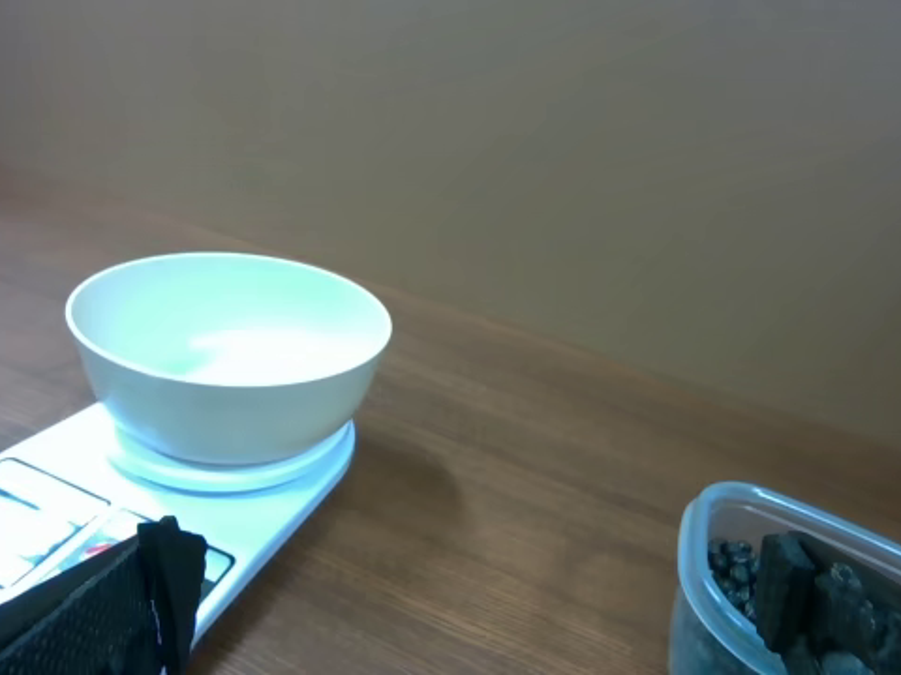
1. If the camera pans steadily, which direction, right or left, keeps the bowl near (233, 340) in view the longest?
Left.
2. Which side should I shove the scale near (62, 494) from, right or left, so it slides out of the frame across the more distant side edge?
Left.
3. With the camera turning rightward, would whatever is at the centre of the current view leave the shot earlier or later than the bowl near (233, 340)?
Later.
